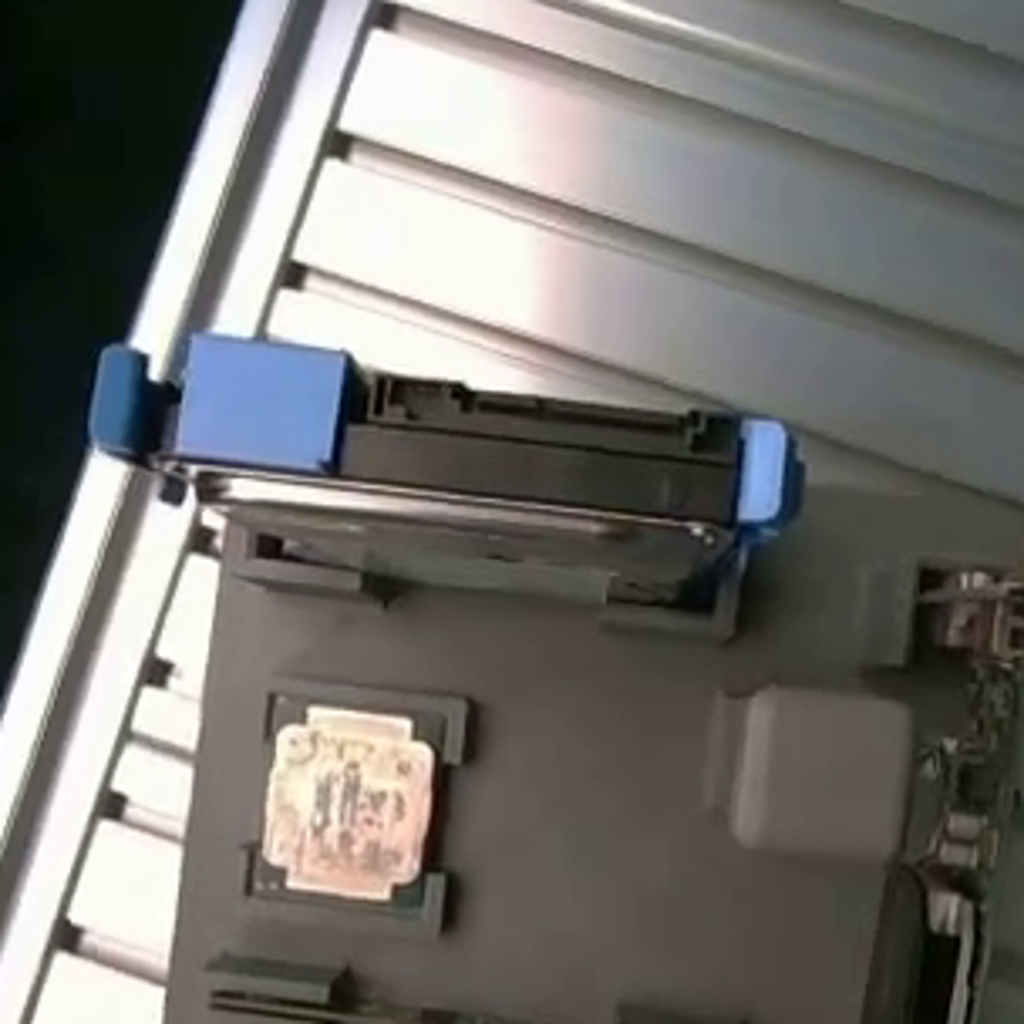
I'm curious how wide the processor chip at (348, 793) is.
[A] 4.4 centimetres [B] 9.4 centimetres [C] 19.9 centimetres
A
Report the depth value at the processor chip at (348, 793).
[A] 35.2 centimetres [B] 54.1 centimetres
A
